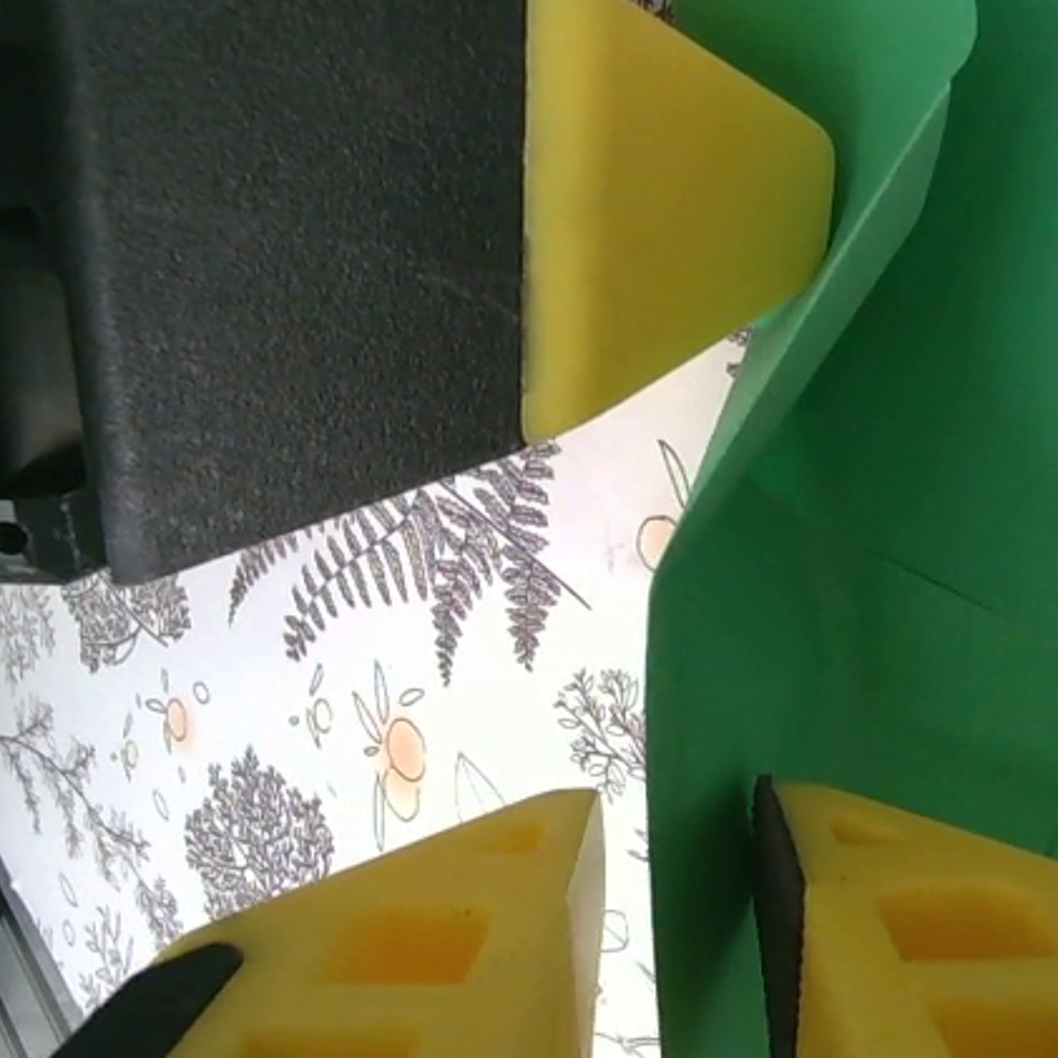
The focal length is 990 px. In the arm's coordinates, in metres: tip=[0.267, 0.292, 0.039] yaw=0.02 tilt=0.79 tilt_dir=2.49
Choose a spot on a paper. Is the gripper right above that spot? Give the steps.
Paper: pixel (1044, 305)
Where the gripper would land: (685, 828)
Gap right in the image: about 0.026 m
Gap up in the image: about 0.050 m
Image right, in the arm's axes = (cos(yaw), sin(yaw)) = (cos(0.02), sin(0.02)) = (1.000, 0.020)
Image up, in the arm's axes = (-sin(yaw), cos(yaw)) = (-0.020, 1.000)
Move = gap right * image right + gap up * image up = 0.026 * (1.000, 0.020) + 0.050 * (-0.020, 1.000) = (0.025, 0.051) m
Target = tip + move = (0.267, 0.292) + (0.025, 0.051) = (0.292, 0.343) m
Length of the move = sqrt(0.025^2 + 0.051^2) = 0.057 m
Lined up (within 0.02 m)? 0.057 >= 0.02, so no
